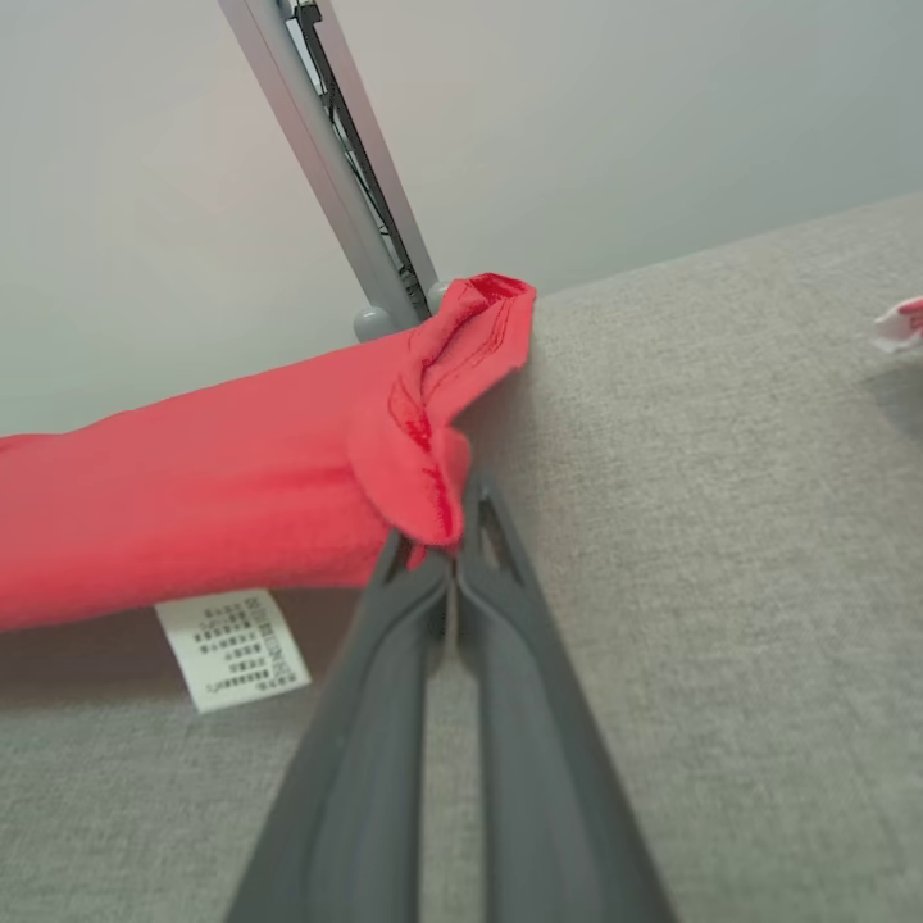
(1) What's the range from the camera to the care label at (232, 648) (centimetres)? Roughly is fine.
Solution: In this image, the depth of the care label at (232, 648) is roughly 13 centimetres.
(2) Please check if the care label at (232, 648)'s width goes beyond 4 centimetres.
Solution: nope
